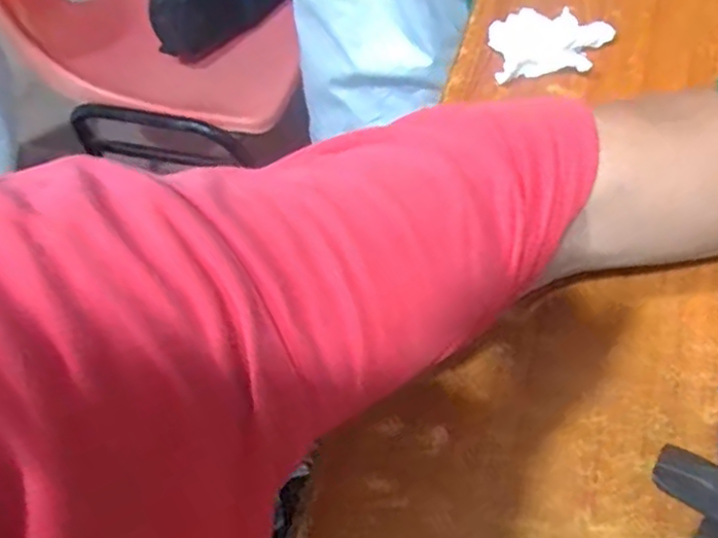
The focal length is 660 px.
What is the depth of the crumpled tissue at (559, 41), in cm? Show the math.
Edge pixels: (490, 47), (614, 29)
True size ~ 8.0 cm
Apparent size = sqrt((614 - 490)**2 + (47 - 29)**2) = 125 px
Distance = focal length * true size / apparent size = 660 * 8.0 / 125 = 42.2 cm
